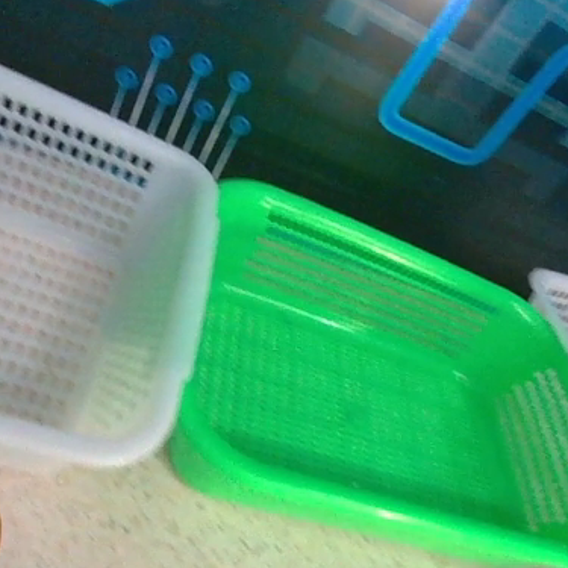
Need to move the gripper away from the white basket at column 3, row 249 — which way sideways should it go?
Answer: right
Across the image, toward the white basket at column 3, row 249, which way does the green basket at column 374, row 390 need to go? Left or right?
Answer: left
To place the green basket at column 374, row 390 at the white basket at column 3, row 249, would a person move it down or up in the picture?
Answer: up
